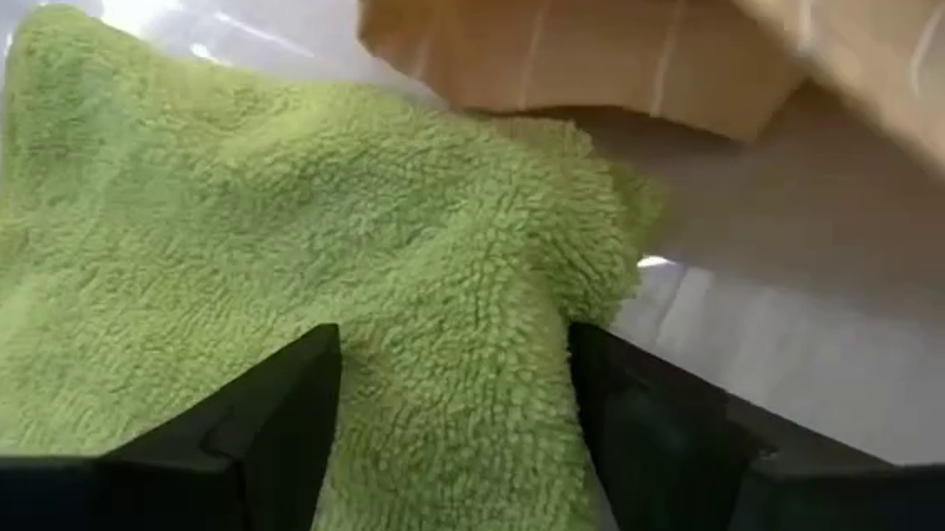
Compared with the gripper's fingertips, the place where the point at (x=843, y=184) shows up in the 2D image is higher.
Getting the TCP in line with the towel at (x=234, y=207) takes 0.049 meters left and 0.025 meters up.
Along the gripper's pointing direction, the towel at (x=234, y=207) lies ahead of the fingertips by 0.019 meters.
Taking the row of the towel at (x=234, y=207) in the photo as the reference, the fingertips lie below it.
